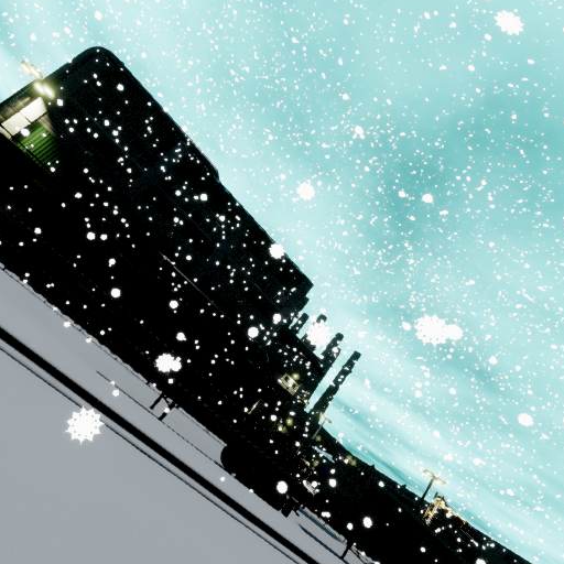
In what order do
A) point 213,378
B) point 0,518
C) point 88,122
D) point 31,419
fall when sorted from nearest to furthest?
point 0,518 < point 31,419 < point 213,378 < point 88,122

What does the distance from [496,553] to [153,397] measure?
307 ft

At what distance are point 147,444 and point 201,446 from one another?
8513 millimetres

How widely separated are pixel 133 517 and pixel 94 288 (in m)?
23.7

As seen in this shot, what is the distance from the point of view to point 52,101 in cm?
2422

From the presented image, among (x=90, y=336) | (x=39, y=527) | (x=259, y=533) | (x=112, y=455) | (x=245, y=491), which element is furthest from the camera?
(x=90, y=336)

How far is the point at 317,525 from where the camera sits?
70.3 ft

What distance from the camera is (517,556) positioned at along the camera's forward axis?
72.0 metres

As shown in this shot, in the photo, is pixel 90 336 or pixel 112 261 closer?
pixel 112 261

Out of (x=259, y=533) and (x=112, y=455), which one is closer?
(x=112, y=455)

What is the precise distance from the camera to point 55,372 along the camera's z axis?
294 inches

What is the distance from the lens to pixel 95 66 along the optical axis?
25.6 meters

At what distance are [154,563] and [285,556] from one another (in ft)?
21.7

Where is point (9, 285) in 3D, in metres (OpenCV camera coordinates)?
(-11.21, 0.17, 13.83)

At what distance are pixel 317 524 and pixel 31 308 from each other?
66.9 feet

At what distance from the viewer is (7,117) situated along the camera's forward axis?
77.9 ft

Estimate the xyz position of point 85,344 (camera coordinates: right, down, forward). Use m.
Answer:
(-8.76, 2.77, 15.08)

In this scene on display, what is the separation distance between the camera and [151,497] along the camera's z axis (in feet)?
19.6

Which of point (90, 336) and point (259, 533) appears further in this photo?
point (90, 336)

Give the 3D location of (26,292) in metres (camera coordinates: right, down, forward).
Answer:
(-11.36, 0.48, 15.02)

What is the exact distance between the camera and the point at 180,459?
8.60 metres

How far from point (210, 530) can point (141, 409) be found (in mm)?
4852

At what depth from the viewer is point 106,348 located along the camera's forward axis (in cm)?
1742
